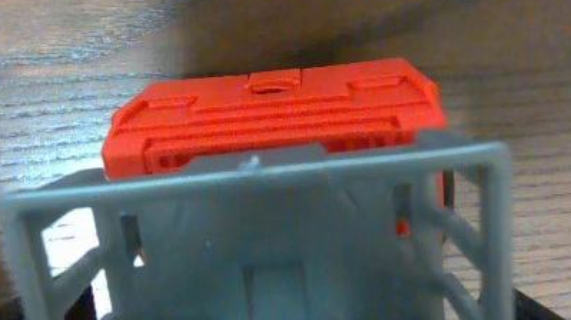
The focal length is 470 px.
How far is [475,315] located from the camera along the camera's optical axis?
79mm

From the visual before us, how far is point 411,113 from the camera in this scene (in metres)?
0.076

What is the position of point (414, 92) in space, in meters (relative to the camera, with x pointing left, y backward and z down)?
(-0.023, -0.084, -0.012)

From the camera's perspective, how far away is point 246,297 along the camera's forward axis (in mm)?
77

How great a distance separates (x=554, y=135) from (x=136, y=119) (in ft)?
0.327

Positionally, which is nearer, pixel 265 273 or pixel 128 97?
pixel 265 273

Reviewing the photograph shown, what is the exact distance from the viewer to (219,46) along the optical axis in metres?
0.109

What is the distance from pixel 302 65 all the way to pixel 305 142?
0.042 m

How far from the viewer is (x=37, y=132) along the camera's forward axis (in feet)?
0.379

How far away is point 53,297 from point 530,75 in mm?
111

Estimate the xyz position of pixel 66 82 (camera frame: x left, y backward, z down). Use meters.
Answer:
(0.053, -0.111, -0.019)

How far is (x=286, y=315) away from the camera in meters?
0.078

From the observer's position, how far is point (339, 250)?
0.249ft

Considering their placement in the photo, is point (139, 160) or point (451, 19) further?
point (451, 19)

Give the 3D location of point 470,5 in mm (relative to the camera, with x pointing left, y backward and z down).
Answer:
(-42, -106, -36)

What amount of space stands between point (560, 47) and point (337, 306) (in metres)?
0.082

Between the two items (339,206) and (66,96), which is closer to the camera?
(339,206)

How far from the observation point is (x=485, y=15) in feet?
0.350

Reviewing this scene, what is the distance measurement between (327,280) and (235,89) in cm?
4.1

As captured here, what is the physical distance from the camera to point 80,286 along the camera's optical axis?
8.2 centimetres
